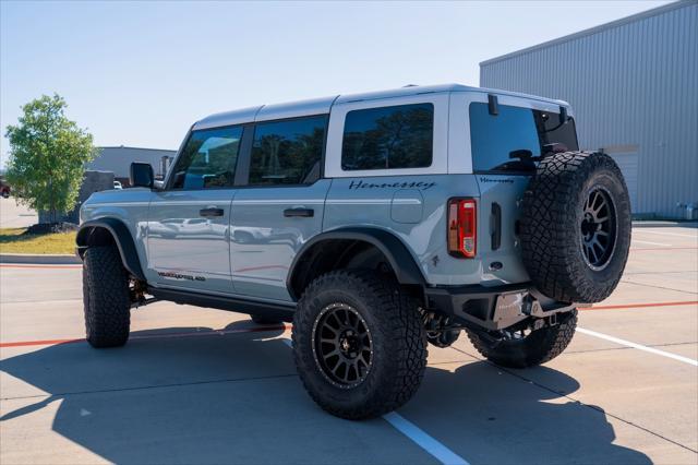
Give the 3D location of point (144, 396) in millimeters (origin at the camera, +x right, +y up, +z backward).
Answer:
(-1415, -1136, -4934)

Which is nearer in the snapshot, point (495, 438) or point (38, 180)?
point (495, 438)

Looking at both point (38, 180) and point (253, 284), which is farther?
point (38, 180)

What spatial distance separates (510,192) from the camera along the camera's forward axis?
425cm

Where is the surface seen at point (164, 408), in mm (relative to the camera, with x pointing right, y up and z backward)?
(-1210, -1153, -4668)

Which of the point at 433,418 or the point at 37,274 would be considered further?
the point at 37,274

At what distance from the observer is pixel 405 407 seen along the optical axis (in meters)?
4.78

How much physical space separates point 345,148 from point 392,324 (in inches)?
50.0

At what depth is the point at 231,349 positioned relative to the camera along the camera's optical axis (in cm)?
646

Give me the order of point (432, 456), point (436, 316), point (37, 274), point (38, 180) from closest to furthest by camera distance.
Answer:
point (432, 456)
point (436, 316)
point (37, 274)
point (38, 180)

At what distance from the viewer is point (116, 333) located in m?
6.29

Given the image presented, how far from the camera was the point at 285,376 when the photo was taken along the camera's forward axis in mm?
5531

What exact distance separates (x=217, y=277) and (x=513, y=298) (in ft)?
7.91

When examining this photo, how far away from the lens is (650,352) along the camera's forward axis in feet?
20.7

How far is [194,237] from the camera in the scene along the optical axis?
569cm

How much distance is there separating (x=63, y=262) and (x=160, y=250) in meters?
8.15

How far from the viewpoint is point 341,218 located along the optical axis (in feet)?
15.0

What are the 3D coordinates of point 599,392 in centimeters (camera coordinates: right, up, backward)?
(180, -115, -512)

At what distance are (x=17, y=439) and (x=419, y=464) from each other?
2305mm

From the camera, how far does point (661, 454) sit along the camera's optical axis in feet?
13.1

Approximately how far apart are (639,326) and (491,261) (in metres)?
4.04

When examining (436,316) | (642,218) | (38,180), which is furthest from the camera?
(642,218)

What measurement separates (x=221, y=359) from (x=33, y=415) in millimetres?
1814
